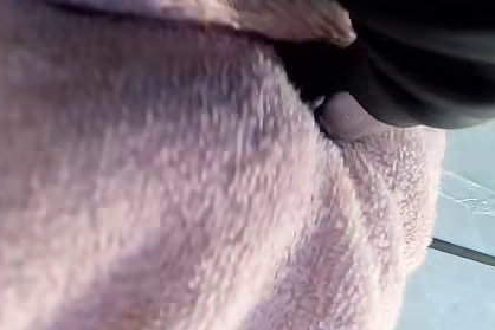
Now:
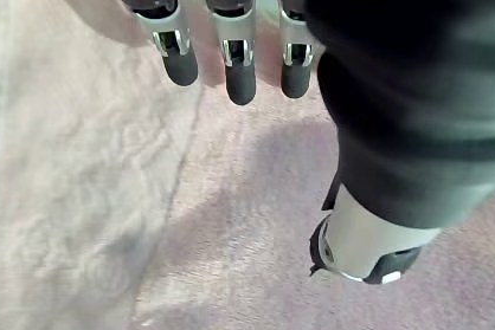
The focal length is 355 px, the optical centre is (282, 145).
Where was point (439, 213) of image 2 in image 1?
on the gripper
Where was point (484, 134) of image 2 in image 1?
moved
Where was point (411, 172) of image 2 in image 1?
on the gripper
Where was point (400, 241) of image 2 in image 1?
on the gripper
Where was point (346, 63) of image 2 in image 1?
on the gripper
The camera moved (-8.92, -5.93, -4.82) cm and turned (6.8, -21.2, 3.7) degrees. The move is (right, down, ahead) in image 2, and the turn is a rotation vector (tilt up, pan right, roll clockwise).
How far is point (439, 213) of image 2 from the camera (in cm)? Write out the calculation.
Match in image 1: it moves with the camera, so can't triangulate
Estimated depth ≈ 6.8 cm
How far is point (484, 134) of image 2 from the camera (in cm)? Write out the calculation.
Match in image 1: it moved, so can't triangulate
Estimated depth ≈ 5.6 cm
